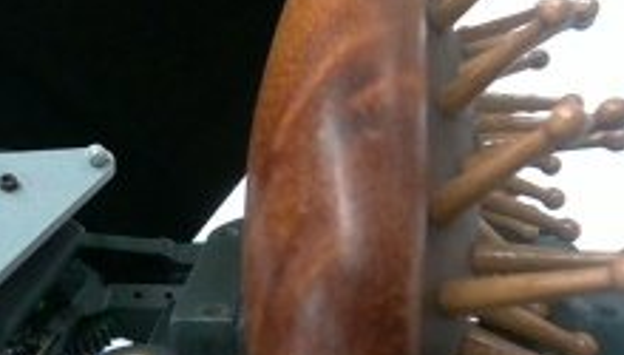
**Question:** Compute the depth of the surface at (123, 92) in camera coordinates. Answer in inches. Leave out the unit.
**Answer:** 45.9

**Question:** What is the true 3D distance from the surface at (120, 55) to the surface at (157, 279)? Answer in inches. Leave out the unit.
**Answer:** 39.4

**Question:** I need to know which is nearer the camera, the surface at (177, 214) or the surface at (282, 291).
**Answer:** surface at (282, 291)

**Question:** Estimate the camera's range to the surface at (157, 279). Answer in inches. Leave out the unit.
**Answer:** 8.7

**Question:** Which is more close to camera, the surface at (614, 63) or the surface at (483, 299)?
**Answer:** surface at (483, 299)

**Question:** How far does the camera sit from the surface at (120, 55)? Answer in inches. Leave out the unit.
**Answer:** 45.1

